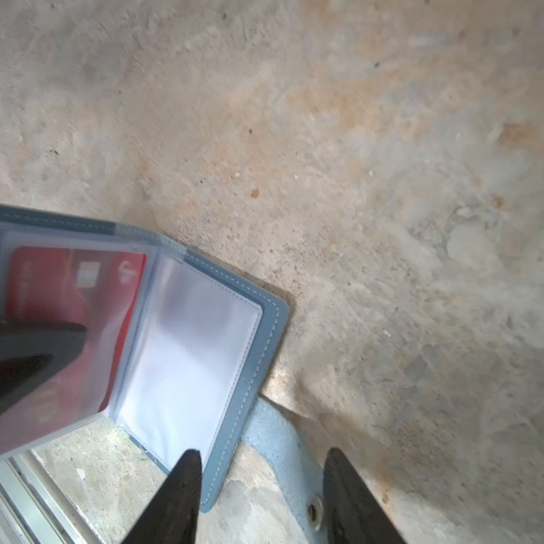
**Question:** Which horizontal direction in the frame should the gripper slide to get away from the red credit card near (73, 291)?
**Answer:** right

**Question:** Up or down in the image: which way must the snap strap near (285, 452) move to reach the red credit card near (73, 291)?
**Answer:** up

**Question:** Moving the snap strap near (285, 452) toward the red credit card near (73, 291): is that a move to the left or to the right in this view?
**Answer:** left

